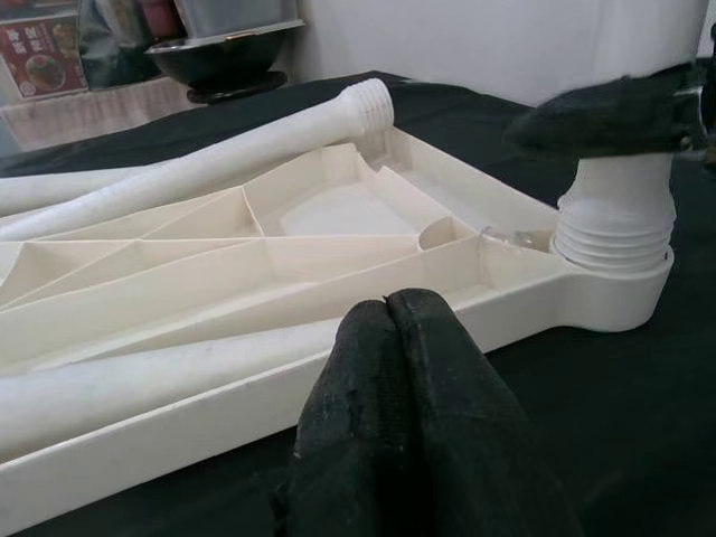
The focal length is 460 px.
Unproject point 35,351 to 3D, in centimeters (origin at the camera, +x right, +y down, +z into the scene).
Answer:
(-18.6, 4.8, 25.9)

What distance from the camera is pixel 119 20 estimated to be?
3.781ft

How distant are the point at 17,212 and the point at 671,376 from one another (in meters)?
0.498

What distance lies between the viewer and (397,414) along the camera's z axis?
0.209 ft

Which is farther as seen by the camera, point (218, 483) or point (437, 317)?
point (218, 483)

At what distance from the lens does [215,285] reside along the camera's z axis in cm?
28.4

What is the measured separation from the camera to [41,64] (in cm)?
111.1

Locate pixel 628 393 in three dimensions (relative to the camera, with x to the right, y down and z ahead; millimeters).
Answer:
(127, 60, 216)

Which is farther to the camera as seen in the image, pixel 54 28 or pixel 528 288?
pixel 54 28

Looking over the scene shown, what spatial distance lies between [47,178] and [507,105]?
1.782 feet

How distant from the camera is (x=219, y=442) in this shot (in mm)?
195

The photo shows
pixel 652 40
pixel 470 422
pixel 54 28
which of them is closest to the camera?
pixel 470 422

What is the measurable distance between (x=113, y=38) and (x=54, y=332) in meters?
1.179

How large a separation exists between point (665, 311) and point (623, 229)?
7.8 centimetres

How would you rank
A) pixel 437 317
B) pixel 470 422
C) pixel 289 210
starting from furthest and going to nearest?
pixel 289 210
pixel 437 317
pixel 470 422

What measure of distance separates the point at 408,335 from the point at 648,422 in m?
0.181

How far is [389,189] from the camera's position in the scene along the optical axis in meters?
0.383

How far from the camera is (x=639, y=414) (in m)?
0.205

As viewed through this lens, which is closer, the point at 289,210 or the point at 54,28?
the point at 289,210

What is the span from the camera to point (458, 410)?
62 mm

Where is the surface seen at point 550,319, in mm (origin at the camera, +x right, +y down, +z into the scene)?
(104, 29, 248)

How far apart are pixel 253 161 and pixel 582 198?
0.269 m

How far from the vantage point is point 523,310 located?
235 mm
